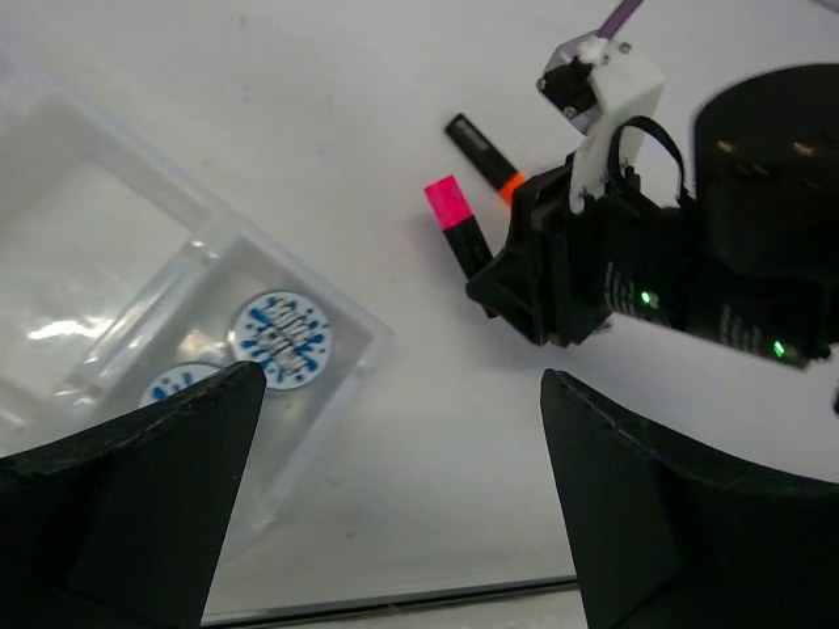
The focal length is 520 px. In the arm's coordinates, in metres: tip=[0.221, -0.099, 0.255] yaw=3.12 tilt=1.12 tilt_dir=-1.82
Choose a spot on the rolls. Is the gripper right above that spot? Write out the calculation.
Rolls: at (278, 328)
Spot straight below the gripper: (289, 395)
Offset right in the image: about -0.009 m
Offset up in the image: about 0.040 m
Image right, in the arm's axes = (cos(yaw), sin(yaw)) = (cos(3.12), sin(3.12)) = (-1.000, 0.022)
Image up, in the arm's axes = (-sin(yaw), cos(yaw)) = (-0.022, -1.000)
Move = offset right * image right + offset up * image up = -0.009 * (-1.000, 0.022) + 0.040 * (-0.022, -1.000) = (0.008, -0.040) m
Target = tip + move = (0.221, -0.099) + (0.008, -0.040) = (0.229, -0.139) m
Length of the move = sqrt(0.008^2 + (-0.040)^2) = 0.041 m
Lined up (within 0.02 m)? 0.041 >= 0.02, so no
